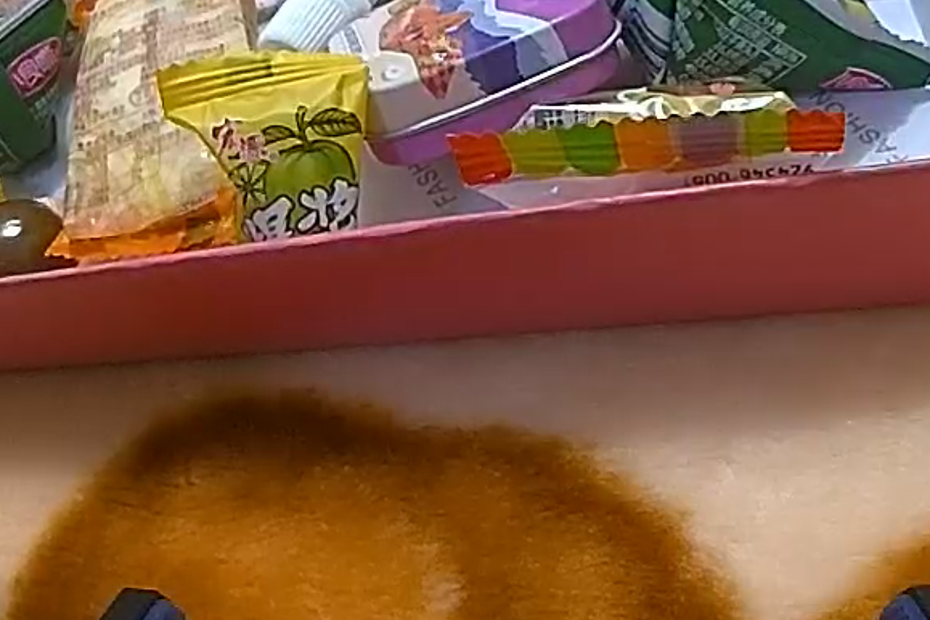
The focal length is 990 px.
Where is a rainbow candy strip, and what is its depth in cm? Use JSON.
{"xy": [641, 137], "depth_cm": 12.8}
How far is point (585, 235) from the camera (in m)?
0.13
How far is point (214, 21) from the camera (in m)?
0.19
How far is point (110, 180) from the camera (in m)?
0.17
